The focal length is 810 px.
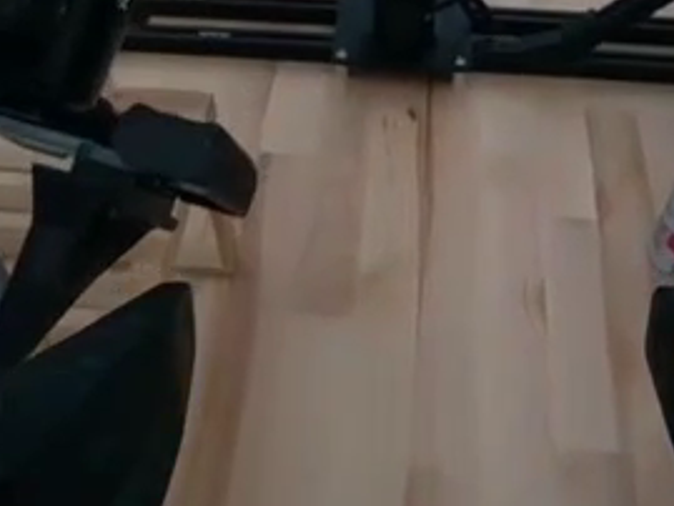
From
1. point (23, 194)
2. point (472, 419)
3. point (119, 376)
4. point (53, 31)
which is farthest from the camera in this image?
point (472, 419)

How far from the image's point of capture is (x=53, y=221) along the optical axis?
26.0 cm

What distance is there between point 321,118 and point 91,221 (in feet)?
1.51

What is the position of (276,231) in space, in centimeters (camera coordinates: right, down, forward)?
(-4.6, -1.8, 63.7)

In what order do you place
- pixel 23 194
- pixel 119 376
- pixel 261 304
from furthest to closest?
1. pixel 261 304
2. pixel 23 194
3. pixel 119 376

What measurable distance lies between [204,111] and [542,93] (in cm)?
36.8

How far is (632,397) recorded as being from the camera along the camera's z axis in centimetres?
54.8

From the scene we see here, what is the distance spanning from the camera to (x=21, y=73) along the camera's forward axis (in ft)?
0.87

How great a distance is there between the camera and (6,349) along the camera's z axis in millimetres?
270

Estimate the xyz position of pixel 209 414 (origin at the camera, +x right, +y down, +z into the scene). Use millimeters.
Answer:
(-84, 105, 547)

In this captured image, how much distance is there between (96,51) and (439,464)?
13.87 inches

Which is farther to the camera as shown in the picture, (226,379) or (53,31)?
(226,379)

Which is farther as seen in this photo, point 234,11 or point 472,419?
point 234,11

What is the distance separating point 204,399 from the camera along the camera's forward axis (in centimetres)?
55.3

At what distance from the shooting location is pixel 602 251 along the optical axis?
619 mm

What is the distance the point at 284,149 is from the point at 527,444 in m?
0.31

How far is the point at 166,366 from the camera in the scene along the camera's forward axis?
0.09 metres

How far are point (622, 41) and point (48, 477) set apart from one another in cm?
77.5

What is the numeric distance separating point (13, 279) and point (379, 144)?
460 millimetres

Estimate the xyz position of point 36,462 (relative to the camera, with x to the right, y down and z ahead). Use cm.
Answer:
(-2.4, 1.6, 6.6)

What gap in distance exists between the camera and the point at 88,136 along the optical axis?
0.27m

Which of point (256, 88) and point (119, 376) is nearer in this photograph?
point (119, 376)

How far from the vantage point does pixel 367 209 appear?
649 mm
